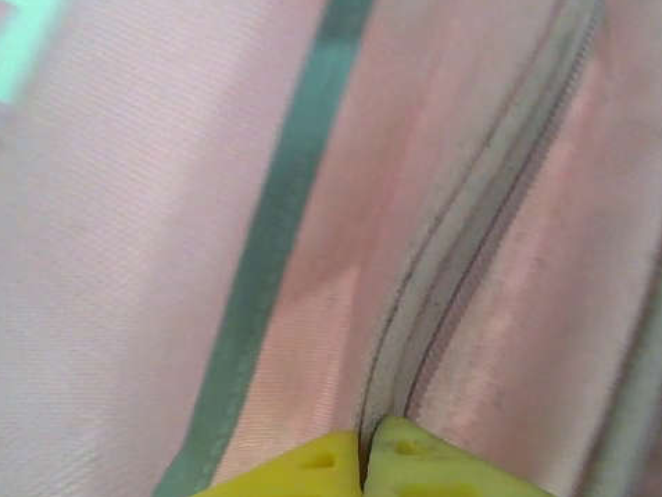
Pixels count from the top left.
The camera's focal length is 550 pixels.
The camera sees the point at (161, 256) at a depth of 0.146 meters.
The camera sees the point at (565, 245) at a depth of 0.123 meters.
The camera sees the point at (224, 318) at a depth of 0.140 meters.
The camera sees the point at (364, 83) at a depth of 0.142 meters.
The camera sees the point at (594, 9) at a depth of 0.129 meters.
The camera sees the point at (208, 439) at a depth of 0.134 meters.
